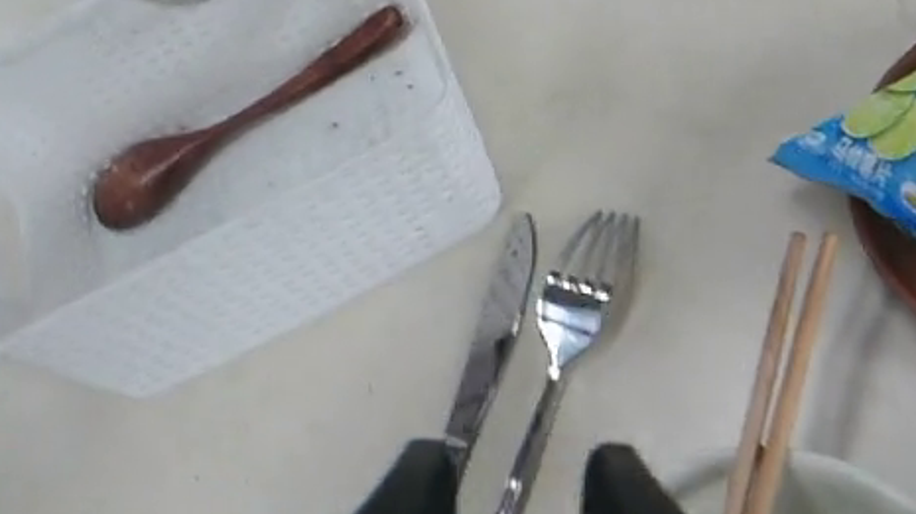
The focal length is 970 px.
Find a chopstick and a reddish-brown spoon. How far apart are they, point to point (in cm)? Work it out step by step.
Chopstick: pixel (759, 465), depth ≈ 28.6 cm
Reddish-brown spoon: pixel (142, 180), depth ≈ 47.7 cm
Difference in the image plane ≈ 26.9 cm
Depth difference = 47.7 - 28.6 = 19.1 cm
Straight-line distance = sqrt(difference in the image plane^2 + depth difference^2) = sqrt(26.9^2 + 19.1^2) = 33.0 cm
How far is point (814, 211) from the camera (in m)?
0.37
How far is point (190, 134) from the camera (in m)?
0.48
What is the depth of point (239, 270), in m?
0.38
